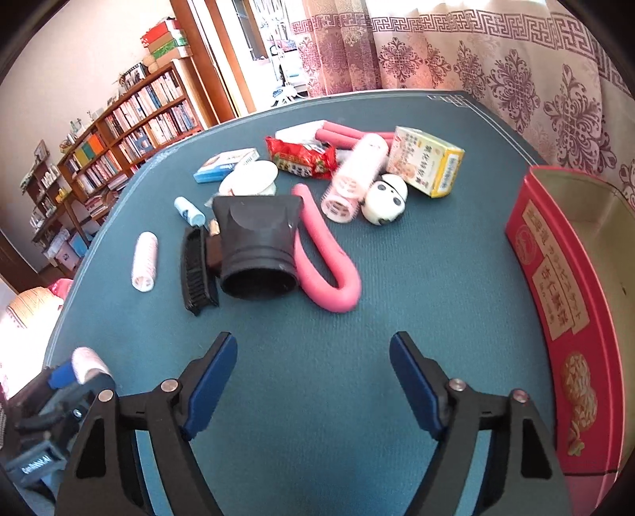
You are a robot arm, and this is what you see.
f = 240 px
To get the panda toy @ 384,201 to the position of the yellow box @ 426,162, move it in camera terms 3.5 cm right, 3.3 cm up and 0.1 cm back.
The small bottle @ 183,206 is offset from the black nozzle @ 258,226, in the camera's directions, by 11.1 cm left, 4.5 cm up and 9.9 cm forward.
